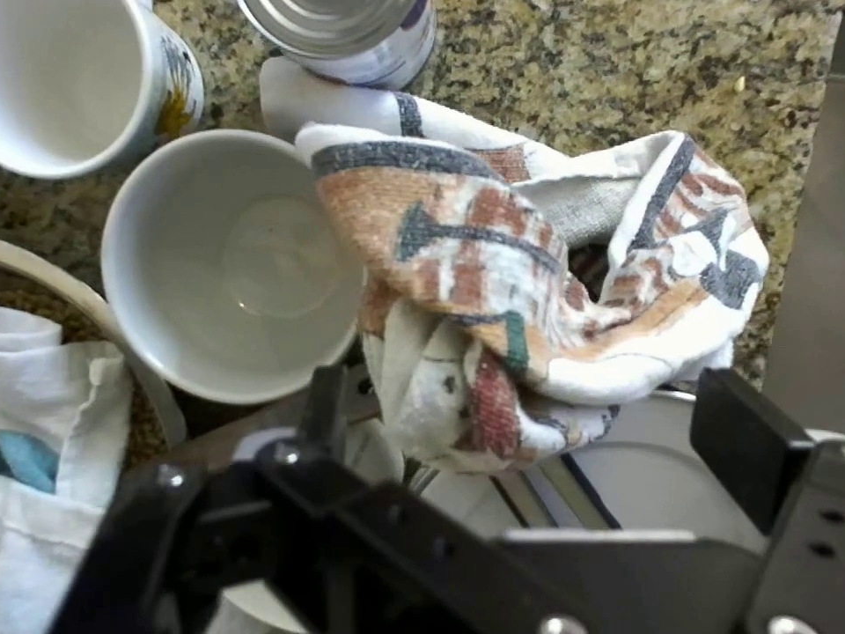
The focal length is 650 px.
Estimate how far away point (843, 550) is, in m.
0.084
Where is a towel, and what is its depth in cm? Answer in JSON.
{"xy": [503, 372], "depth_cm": 19.0}
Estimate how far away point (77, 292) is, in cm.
30.6
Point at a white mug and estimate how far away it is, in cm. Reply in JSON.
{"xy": [69, 80], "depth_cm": 28.1}
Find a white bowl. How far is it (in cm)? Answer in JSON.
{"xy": [233, 276], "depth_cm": 35.1}
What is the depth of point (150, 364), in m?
0.285
